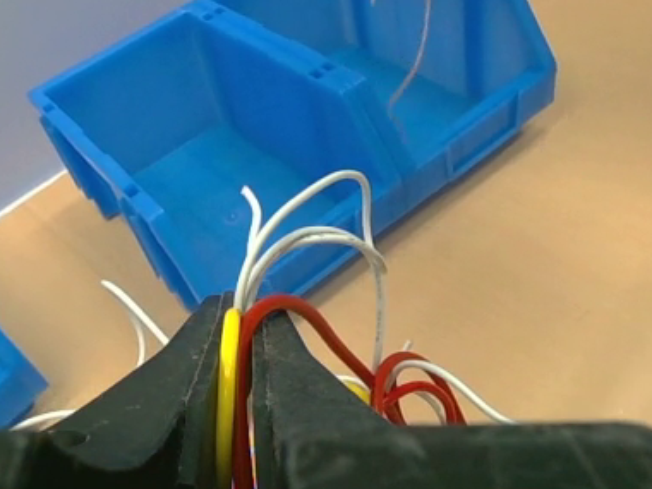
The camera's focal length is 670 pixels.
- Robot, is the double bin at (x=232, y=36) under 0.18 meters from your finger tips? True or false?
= False
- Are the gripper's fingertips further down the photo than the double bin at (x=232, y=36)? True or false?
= True
